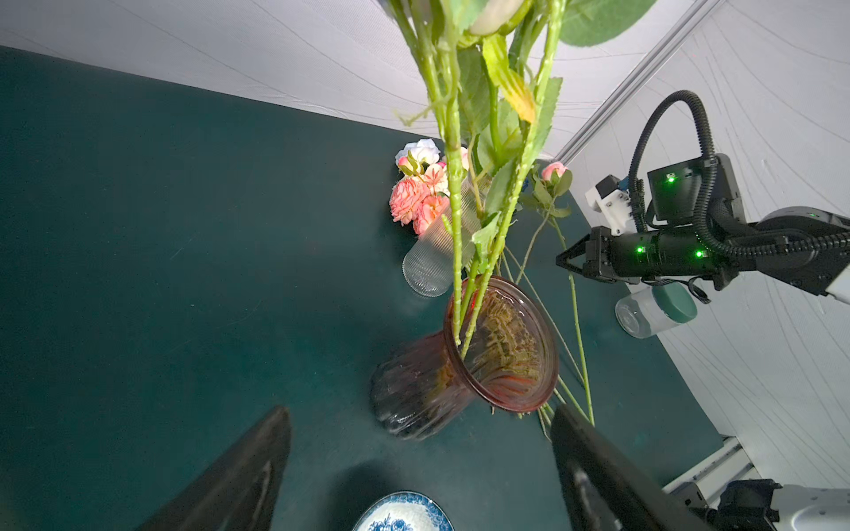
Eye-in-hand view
Query: Are my finger tips less than 80 cm off from the coral bloom at (408, 190)? Answer in JSON.
Result: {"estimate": true}
Query: What three-part shift, in the hand's frame, reaches the blue-and-white bowl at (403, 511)? I need it in centimeters. Answer in JSON. Positive means left and up and forward.
Result: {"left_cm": 2, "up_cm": -25, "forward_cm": 9}
Query: From the fingertips, how far forward (along the gripper axis) is the vase at (426, 384)? I need it in centimeters. Answer in JSON.
Result: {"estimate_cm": 13}
